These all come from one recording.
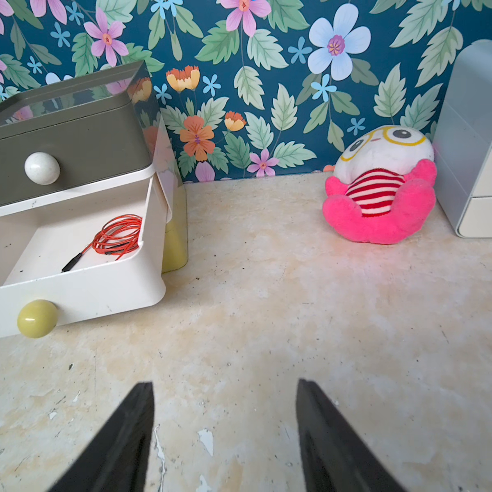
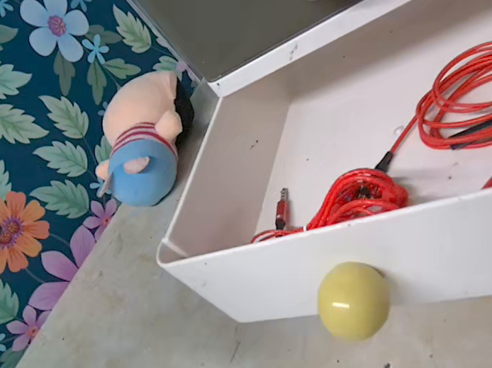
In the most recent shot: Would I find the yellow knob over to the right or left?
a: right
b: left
a: right
